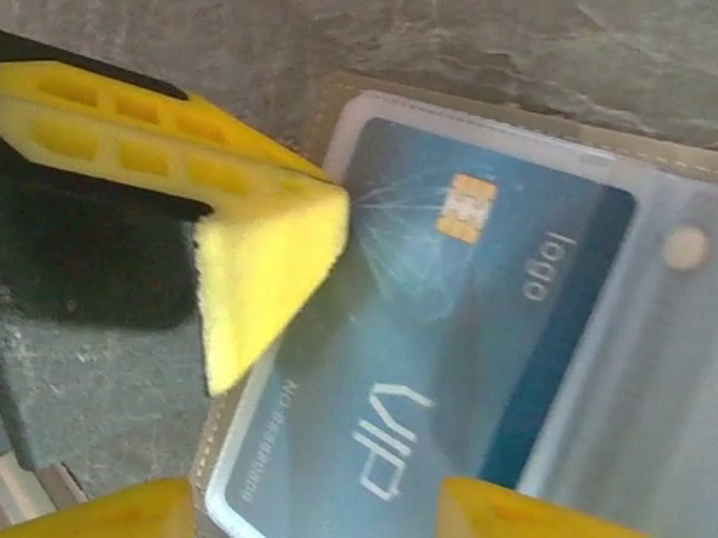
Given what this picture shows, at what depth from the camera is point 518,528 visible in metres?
0.08

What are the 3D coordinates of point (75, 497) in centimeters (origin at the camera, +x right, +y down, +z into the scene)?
(-8.6, 6.9, 20.1)

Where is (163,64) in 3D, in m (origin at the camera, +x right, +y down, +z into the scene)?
(-0.054, -0.057, 0.183)

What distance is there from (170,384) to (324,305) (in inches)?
1.89

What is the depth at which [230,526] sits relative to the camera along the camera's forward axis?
162mm

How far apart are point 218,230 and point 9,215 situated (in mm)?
27

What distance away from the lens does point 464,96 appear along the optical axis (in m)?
0.13

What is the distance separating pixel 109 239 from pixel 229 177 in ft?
0.08

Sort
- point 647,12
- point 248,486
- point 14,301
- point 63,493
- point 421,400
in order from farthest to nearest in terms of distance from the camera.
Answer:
1. point 63,493
2. point 248,486
3. point 421,400
4. point 647,12
5. point 14,301

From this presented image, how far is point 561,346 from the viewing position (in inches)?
4.68

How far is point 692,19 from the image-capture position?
0.11m

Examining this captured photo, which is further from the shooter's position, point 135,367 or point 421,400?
point 421,400

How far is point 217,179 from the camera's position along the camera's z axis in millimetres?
107

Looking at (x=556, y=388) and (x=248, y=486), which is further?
(x=248, y=486)

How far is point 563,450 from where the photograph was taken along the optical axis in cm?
11.9

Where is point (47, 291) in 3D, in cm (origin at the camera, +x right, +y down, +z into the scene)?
(-4.3, 0.3, 9.1)

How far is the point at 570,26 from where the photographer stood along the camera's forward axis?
0.12 metres

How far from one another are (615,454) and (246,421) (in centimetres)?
8.3

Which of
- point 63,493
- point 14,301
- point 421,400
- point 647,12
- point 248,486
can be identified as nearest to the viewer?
point 14,301

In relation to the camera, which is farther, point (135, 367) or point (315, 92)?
point (315, 92)

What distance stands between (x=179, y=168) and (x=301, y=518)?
8.4 cm

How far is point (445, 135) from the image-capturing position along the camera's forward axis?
13.3 cm

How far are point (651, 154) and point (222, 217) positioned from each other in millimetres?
70
